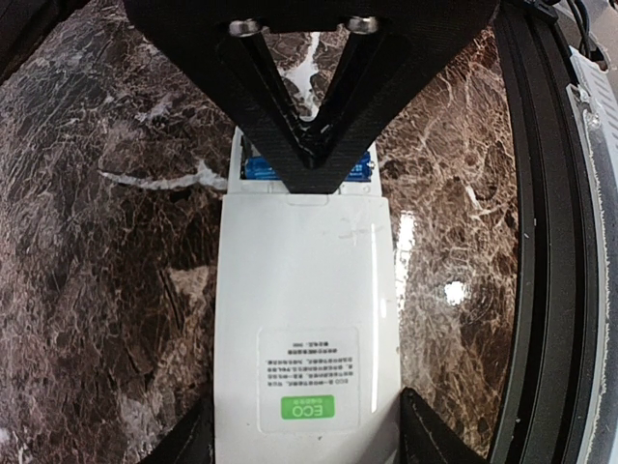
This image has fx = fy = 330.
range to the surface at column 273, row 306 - 9cm
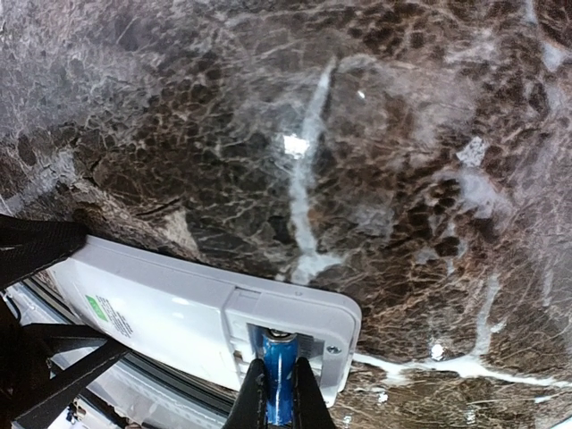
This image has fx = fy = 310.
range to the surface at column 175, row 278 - 9cm
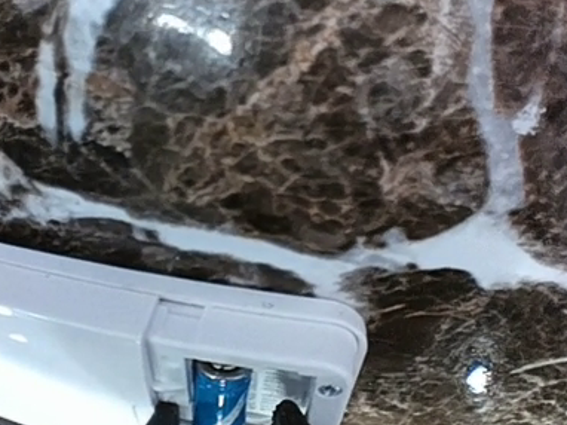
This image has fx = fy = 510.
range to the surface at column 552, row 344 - 9cm
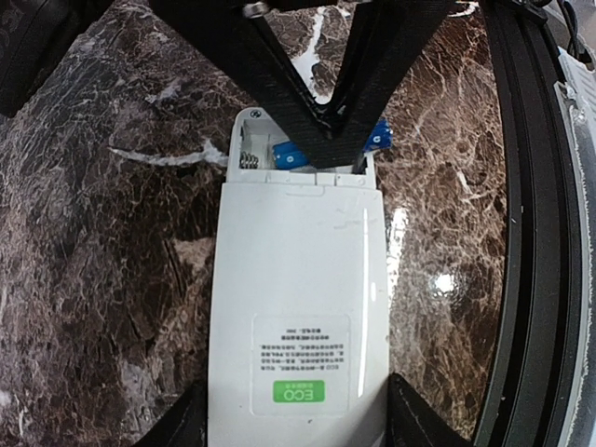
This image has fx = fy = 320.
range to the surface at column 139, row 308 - 10cm
